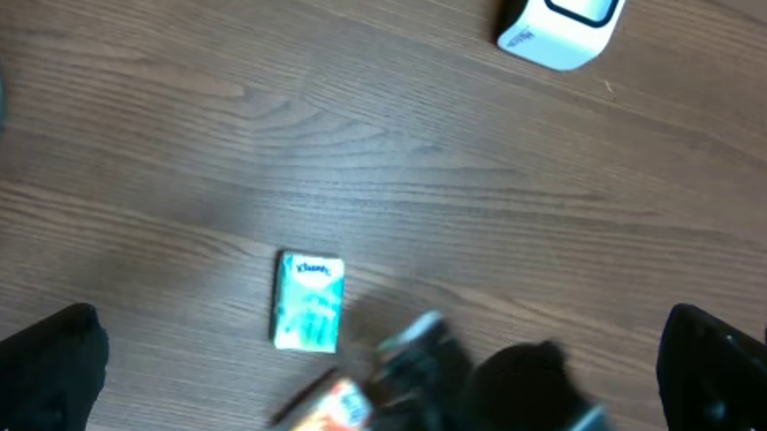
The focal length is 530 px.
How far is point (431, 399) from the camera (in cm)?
33.8
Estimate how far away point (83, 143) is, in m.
0.412
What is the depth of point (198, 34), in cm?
44.4
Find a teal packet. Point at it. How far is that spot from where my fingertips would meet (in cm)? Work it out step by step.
Where the fingertips would meet: pixel (355, 335), depth ~ 9.5 cm
Teal packet: pixel (309, 290), depth ~ 41.9 cm
Forward = object depth - fingertip depth = 41.9 - 9.5 = 32.4 cm
Right of the fingertips ~ -3.9 cm
Down from the fingertips ~ 7.9 cm
Distance = sqrt(forward**2 + right**2 + down**2) = sqrt(32.4**2 + (-3.9)**2 + 7.9**2) = 33.6 cm
